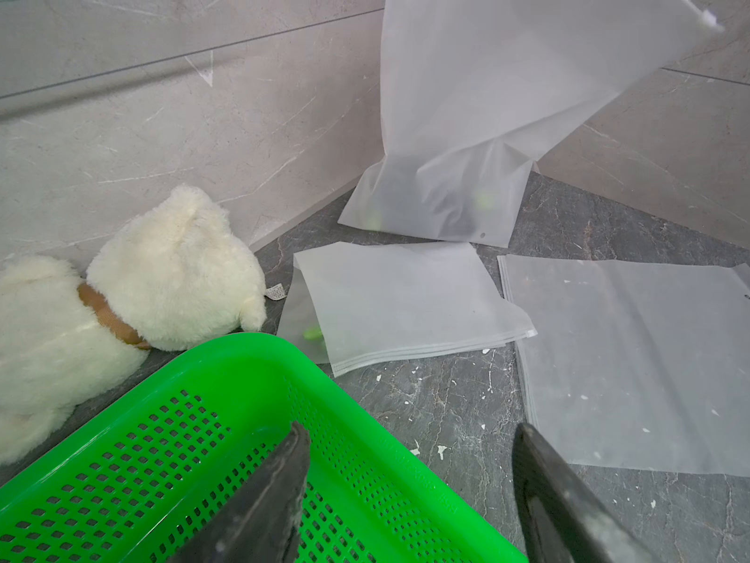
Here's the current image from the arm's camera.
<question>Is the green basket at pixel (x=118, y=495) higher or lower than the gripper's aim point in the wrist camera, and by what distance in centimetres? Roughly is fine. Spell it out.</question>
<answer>Down by fifteen centimetres.</answer>
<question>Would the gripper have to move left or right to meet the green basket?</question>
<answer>Left.</answer>
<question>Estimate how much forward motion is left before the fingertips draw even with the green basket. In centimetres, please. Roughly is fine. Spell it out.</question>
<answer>Seven centimetres.</answer>
